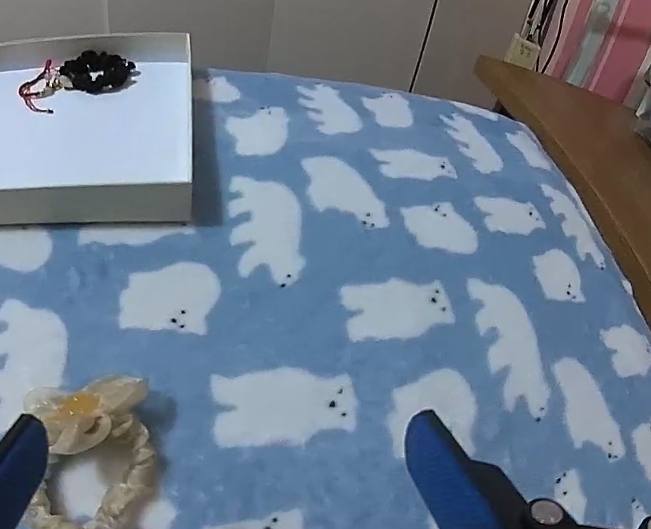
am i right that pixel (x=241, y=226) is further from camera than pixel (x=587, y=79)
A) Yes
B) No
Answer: B) No
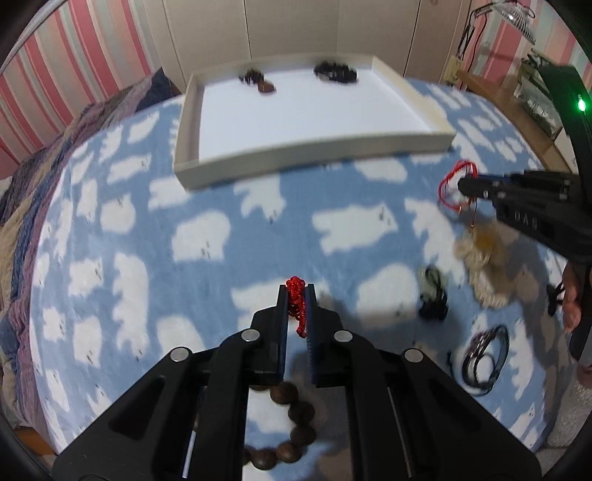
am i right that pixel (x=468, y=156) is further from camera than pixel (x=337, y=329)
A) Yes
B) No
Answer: A) Yes
